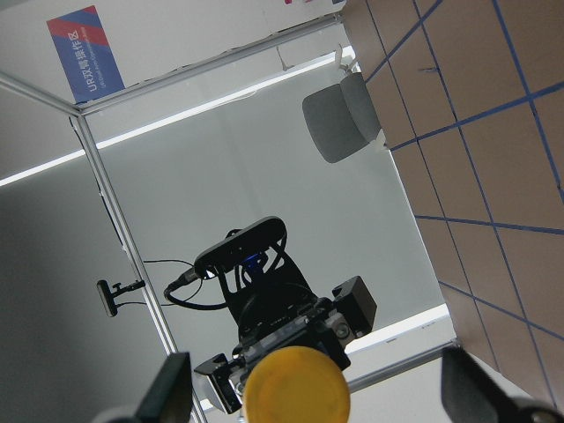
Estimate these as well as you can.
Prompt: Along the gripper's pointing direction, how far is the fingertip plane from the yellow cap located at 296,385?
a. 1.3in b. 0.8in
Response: a. 1.3in

